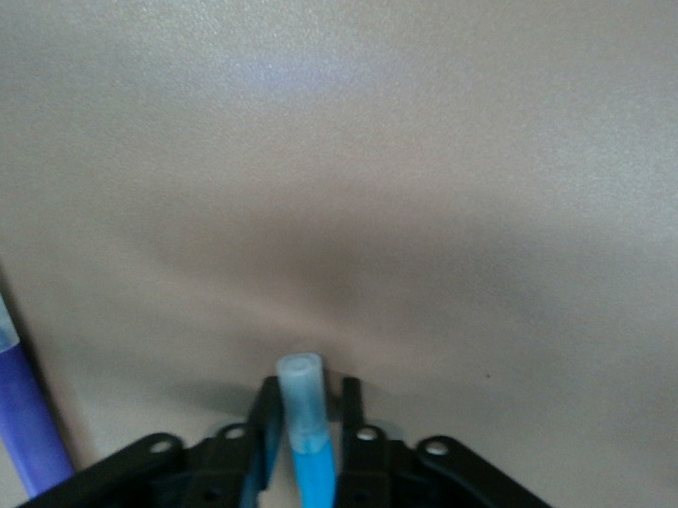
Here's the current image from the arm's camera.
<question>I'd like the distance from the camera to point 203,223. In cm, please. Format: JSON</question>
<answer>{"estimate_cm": 13.9}</answer>
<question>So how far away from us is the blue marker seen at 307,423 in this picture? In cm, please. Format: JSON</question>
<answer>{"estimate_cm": 14.4}</answer>
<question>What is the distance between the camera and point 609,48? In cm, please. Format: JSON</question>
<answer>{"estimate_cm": 12.4}</answer>
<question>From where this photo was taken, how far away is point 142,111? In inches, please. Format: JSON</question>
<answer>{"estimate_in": 5.1}</answer>
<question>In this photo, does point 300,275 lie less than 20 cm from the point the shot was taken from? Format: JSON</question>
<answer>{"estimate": true}</answer>
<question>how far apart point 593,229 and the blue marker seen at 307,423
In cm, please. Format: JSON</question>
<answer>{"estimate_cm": 12.0}</answer>
